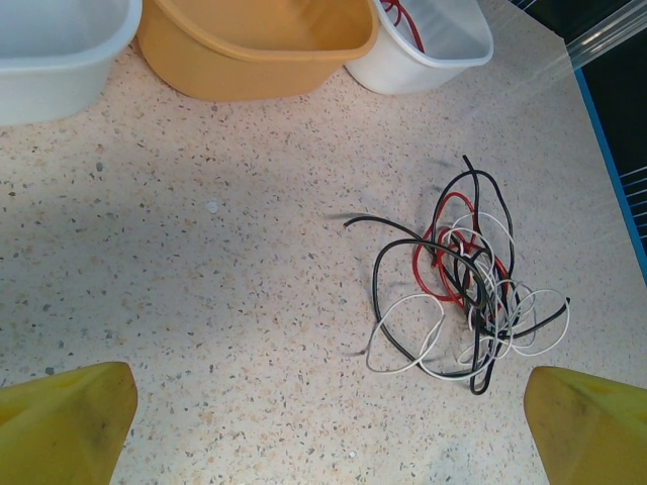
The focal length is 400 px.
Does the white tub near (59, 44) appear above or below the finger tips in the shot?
above
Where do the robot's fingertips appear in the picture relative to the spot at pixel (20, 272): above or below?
below
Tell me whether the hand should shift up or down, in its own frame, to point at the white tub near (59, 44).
up
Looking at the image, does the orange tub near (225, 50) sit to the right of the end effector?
no
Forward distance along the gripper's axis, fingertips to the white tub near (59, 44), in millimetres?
170
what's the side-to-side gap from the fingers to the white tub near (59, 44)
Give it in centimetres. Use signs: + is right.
-15.0
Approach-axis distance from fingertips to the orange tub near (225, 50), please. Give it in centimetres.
15.2
